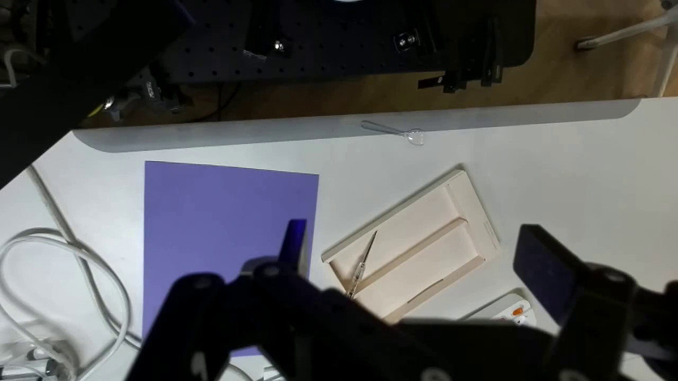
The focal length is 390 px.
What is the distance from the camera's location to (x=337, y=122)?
618 mm

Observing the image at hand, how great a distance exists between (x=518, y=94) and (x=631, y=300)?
5.594 ft

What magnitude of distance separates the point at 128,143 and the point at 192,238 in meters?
0.167

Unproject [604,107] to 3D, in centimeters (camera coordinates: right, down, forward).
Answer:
(50.1, -16.2, 73.9)

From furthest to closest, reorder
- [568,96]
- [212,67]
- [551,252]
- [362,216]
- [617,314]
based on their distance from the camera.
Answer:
[568,96] > [362,216] > [212,67] > [551,252] > [617,314]

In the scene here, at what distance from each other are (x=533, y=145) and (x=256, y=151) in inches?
19.36

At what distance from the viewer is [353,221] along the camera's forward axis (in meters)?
0.666

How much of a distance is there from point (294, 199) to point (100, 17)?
0.349 meters

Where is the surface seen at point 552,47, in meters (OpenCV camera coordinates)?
(0.872, -0.598, 1.604)

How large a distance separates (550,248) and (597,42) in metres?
1.870

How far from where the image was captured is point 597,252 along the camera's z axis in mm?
811

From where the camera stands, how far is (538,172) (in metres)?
0.724

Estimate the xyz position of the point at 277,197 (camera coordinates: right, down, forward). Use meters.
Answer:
(-0.101, 0.008, 0.624)

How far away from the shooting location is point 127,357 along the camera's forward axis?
62.1 cm

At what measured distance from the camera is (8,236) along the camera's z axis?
54.1cm

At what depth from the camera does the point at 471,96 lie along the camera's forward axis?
1.544 metres

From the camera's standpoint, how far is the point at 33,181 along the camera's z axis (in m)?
0.529

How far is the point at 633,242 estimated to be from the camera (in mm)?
828

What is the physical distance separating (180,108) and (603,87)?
183.5cm

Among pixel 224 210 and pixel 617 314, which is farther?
pixel 224 210

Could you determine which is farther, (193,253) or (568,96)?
(568,96)

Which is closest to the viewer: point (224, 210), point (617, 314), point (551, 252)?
point (617, 314)

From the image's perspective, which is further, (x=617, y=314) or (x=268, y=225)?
(x=268, y=225)
